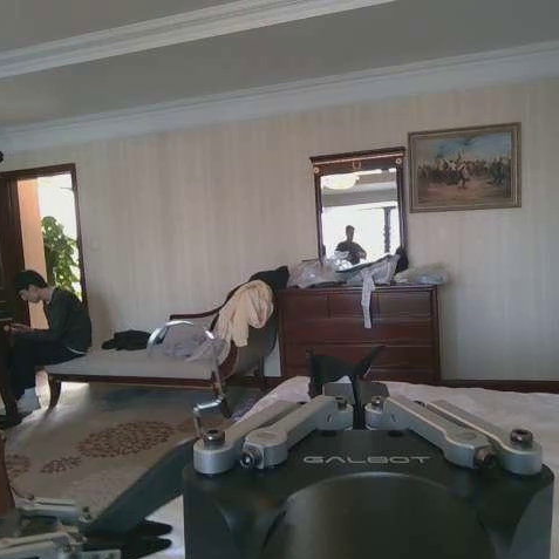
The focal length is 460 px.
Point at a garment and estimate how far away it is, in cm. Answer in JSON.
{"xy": [249, 307], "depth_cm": 315.9}
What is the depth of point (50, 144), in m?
4.449
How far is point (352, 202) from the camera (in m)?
3.657
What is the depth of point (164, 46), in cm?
292.9
